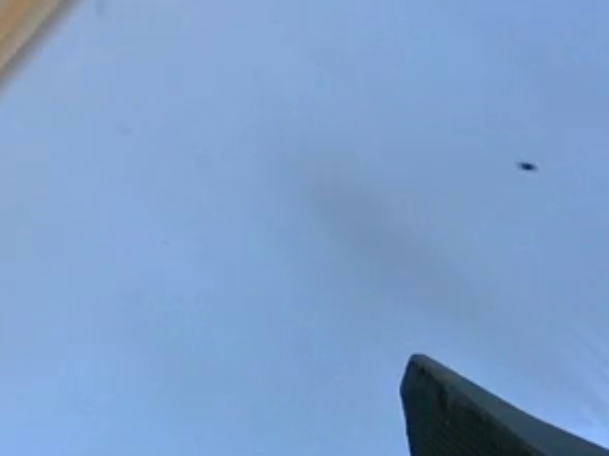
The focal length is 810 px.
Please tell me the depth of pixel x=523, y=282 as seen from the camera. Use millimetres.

282 mm

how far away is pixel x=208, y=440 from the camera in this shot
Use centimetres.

29.5 cm

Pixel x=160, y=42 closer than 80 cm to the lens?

Yes

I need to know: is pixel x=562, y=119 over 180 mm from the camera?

Yes

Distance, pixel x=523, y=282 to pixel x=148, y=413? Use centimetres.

14.2 cm

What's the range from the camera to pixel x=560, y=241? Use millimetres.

282 mm

